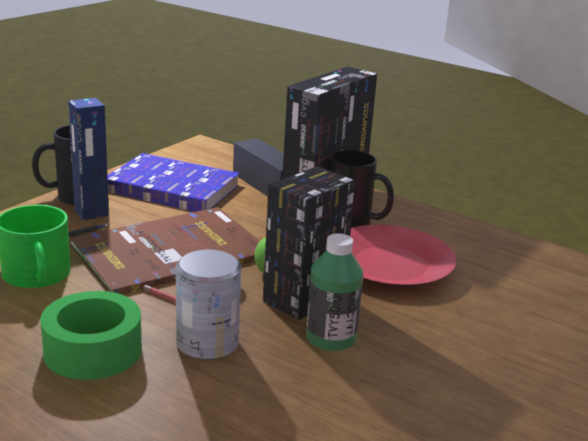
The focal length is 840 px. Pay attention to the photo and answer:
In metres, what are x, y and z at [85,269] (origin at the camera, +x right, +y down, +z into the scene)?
(-0.284, 0.067, 1.152)

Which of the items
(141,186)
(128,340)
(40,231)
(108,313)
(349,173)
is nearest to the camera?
(128,340)

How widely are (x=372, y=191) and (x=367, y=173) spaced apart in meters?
0.04

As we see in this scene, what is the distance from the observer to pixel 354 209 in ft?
4.21

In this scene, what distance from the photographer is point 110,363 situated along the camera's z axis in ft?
3.06

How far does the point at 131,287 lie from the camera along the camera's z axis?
1102 mm

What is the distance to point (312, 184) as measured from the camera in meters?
1.04

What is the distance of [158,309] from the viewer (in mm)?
1070

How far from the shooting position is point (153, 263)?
115.6cm

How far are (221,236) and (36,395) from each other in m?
0.41

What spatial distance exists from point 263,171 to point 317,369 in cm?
50.2

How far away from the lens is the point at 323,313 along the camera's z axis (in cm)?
99.1

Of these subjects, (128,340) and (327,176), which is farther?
(327,176)

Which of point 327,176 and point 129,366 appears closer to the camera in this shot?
point 129,366

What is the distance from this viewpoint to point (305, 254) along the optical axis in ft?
3.37

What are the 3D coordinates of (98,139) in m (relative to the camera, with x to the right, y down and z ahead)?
(-0.289, -0.120, 1.245)

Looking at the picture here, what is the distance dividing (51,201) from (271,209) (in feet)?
1.54

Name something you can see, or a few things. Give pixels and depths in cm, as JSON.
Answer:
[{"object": "box", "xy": [89, 158], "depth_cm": 125.0}, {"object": "mug", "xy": [34, 250], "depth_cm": 107.8}, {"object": "book", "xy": [173, 182], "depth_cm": 137.8}]
